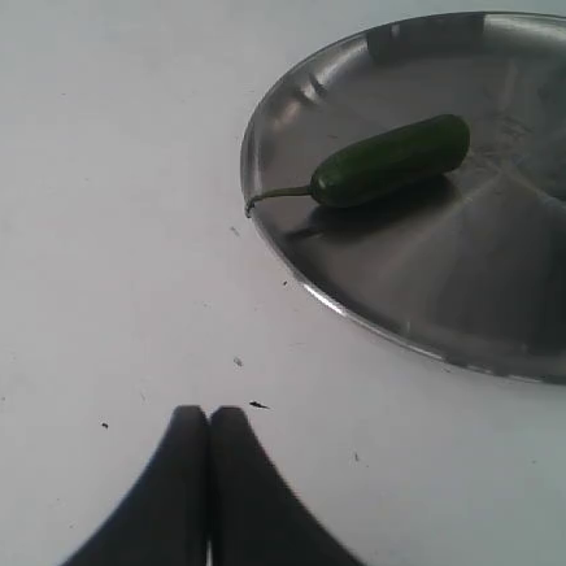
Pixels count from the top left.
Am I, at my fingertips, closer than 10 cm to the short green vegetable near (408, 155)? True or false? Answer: false
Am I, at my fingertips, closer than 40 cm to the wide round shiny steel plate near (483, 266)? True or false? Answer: true
